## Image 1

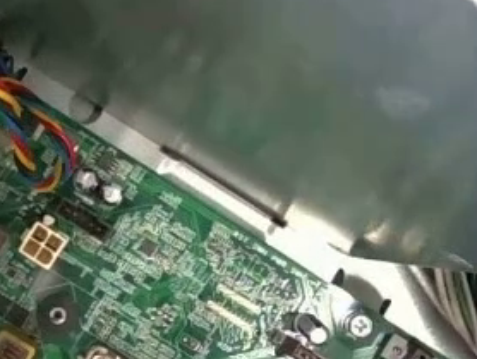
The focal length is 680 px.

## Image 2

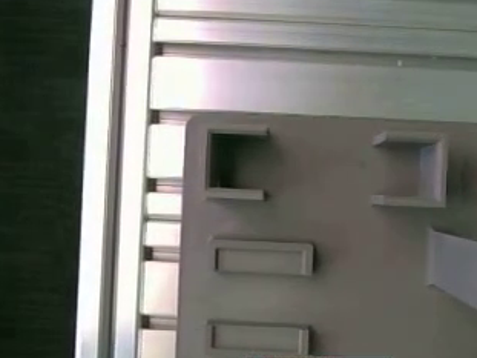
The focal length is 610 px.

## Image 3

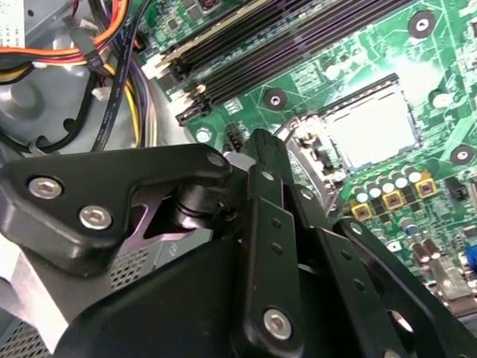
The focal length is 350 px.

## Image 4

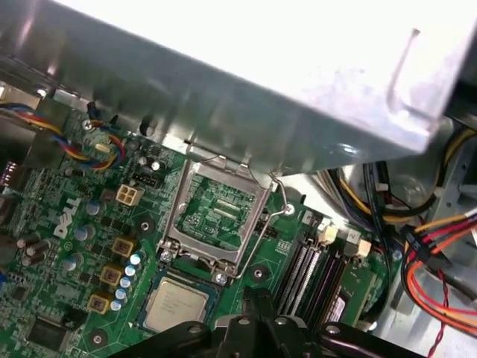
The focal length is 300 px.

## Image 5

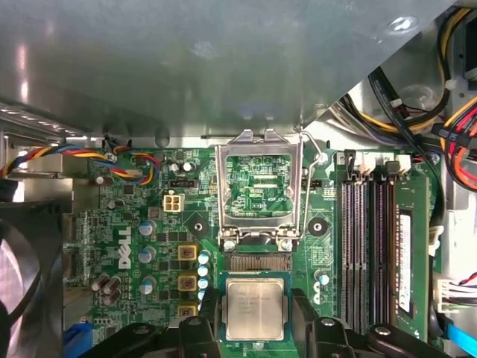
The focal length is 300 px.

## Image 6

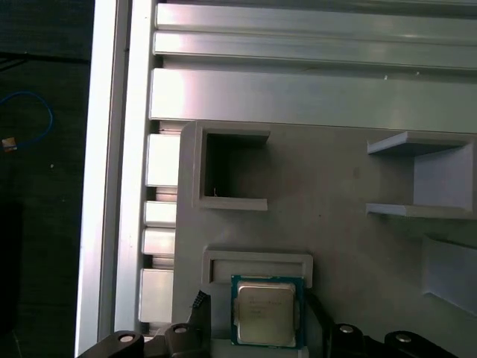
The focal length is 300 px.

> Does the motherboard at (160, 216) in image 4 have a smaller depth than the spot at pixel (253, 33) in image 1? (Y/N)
N.
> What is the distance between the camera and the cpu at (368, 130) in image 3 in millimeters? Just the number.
181
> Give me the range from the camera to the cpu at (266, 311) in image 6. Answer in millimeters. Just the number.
150
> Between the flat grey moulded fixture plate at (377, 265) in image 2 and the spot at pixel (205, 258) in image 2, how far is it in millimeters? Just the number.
98
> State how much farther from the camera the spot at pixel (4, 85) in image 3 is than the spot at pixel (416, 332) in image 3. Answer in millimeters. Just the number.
93
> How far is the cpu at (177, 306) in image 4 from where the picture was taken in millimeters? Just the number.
175
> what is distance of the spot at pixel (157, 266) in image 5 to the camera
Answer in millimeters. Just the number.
186
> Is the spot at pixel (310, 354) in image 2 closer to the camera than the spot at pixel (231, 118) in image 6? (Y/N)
N.
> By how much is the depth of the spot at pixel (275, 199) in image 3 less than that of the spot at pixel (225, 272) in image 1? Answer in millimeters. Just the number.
91
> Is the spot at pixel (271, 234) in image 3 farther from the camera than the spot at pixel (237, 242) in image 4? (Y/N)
N.
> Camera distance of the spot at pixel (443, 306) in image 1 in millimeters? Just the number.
217
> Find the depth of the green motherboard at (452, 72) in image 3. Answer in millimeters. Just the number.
169
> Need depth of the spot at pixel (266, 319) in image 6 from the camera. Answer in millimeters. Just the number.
150
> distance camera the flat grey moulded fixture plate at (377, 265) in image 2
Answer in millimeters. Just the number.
342
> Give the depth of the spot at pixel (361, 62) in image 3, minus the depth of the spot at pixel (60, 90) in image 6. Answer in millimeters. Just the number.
-867
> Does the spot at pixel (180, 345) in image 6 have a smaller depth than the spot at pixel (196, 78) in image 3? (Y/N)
Y.
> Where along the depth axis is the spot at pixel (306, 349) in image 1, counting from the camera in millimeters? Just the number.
204
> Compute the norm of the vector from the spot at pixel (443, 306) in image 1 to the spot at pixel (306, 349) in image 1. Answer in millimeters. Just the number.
45
